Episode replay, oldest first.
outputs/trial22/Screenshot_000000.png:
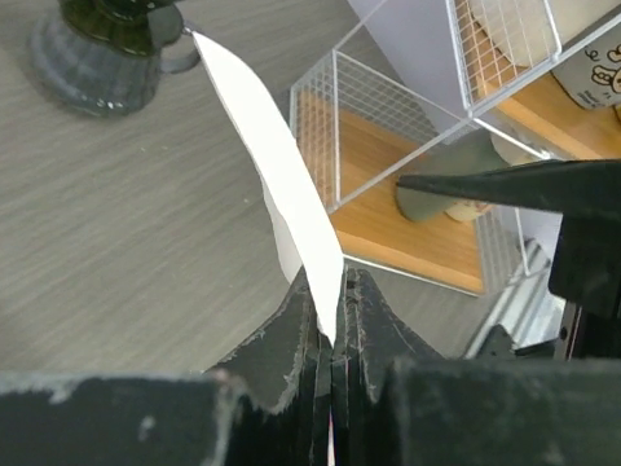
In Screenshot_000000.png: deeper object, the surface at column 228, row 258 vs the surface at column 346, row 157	the surface at column 346, row 157
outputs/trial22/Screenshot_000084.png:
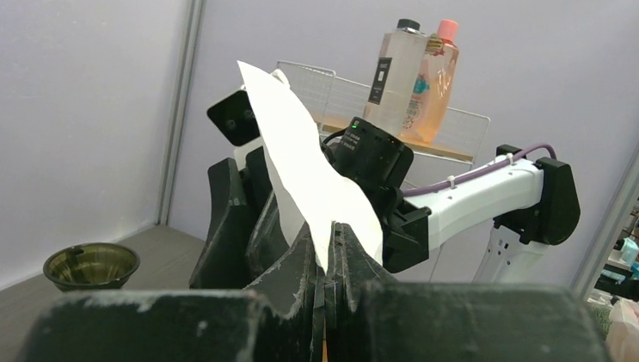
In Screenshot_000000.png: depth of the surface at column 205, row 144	55.4 cm
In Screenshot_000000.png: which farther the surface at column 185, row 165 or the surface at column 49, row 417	the surface at column 185, row 165
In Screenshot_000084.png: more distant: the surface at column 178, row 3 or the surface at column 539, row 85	the surface at column 178, row 3
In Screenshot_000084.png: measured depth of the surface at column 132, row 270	50.6 cm
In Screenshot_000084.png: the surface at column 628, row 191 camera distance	71.3 cm
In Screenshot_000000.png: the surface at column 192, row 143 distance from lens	54.5 cm
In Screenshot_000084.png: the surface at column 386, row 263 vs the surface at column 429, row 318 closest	the surface at column 429, row 318
